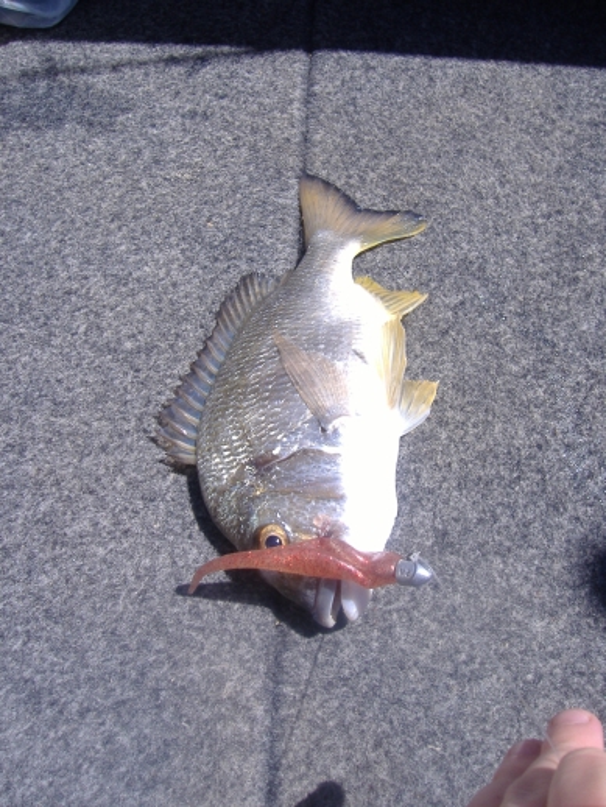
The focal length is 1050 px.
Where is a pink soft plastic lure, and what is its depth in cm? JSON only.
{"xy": [326, 563], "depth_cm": 49.5}
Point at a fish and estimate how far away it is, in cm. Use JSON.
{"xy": [307, 415], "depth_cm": 55.0}
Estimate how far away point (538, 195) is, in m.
0.717
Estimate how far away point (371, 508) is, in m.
0.535
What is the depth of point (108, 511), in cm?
60.7
